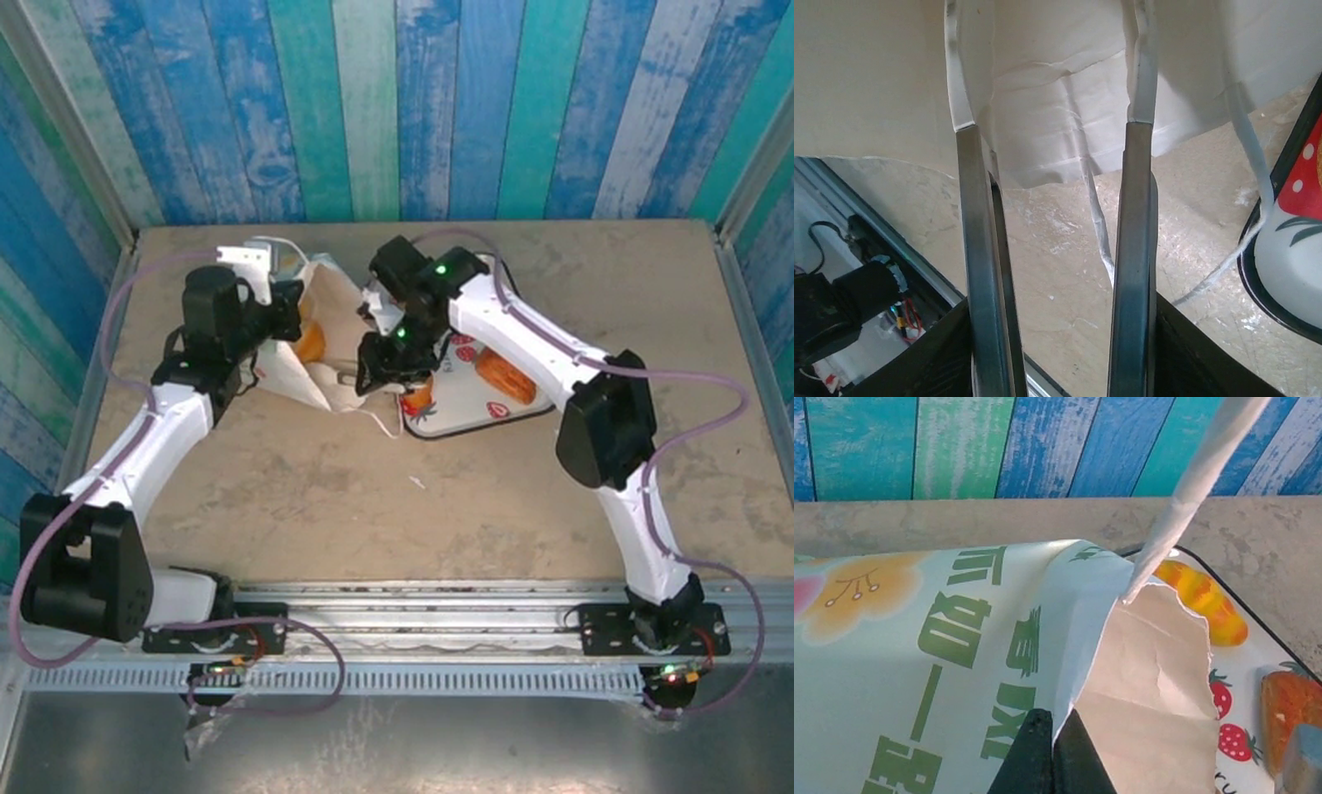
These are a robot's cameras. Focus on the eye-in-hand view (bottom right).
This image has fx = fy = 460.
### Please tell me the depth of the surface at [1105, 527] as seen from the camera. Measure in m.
That's 0.532 m.

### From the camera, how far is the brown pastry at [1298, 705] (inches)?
The brown pastry at [1298, 705] sits about 15.5 in away.

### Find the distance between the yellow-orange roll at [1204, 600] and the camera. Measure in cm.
44.0 cm from the camera.

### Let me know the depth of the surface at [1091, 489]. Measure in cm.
Close to 57.6 cm.

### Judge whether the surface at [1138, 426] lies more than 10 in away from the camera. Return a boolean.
True

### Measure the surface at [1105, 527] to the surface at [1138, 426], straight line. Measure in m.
Close to 0.124 m.

